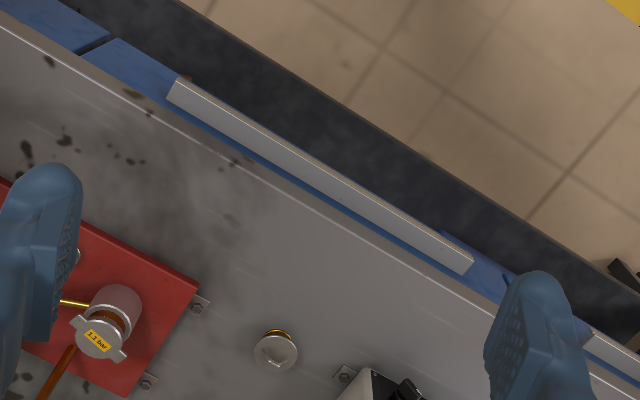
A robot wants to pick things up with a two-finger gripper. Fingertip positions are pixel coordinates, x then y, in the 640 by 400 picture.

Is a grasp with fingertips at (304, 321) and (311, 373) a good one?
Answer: No

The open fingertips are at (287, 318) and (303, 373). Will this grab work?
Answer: No

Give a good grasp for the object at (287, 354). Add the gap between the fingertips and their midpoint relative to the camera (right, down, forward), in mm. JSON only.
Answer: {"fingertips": [[246, 345], [306, 352]], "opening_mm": 74, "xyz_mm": [-54, 182, 746]}

